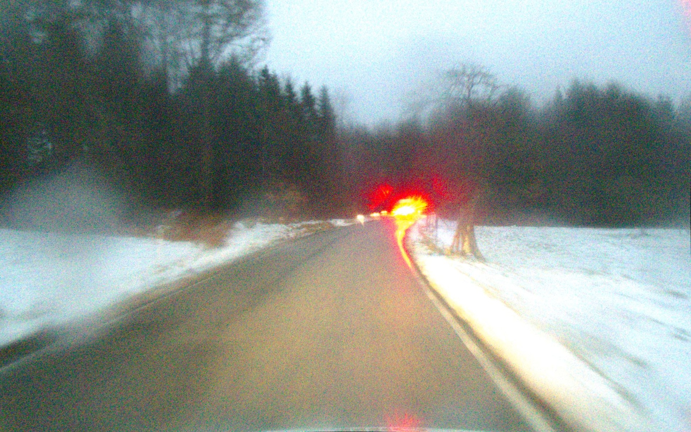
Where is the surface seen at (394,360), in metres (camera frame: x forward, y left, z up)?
(6.22, -0.47, -1.51)

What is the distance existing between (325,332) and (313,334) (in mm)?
179

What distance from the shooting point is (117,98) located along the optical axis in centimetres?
5608

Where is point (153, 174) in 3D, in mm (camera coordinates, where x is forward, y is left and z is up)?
(60157, 20479, 3735)

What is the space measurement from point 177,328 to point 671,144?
7783 centimetres

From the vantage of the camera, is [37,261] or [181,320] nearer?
[181,320]

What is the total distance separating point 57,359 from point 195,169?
55.5 meters

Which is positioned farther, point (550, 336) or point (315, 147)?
point (315, 147)

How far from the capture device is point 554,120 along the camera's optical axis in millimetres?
70826

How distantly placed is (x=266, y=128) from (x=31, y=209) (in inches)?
1256

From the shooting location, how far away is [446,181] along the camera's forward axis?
25656mm

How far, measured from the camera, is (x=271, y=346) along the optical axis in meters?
6.76

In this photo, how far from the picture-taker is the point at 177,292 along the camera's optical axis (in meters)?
12.8

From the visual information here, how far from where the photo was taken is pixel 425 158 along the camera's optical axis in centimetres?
2537

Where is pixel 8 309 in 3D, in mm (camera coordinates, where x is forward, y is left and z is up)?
(12429, 7328, -1974)

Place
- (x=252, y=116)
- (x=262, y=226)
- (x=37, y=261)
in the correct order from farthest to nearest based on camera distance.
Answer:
(x=252, y=116) → (x=262, y=226) → (x=37, y=261)

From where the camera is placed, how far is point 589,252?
86.3 ft

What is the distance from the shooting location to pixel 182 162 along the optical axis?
53580 millimetres

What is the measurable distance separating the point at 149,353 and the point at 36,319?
231 inches

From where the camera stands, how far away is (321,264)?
55.9 ft

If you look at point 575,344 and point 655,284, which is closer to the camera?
point 575,344

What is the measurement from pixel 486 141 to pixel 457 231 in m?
4.37

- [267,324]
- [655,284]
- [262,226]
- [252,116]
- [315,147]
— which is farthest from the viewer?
[315,147]
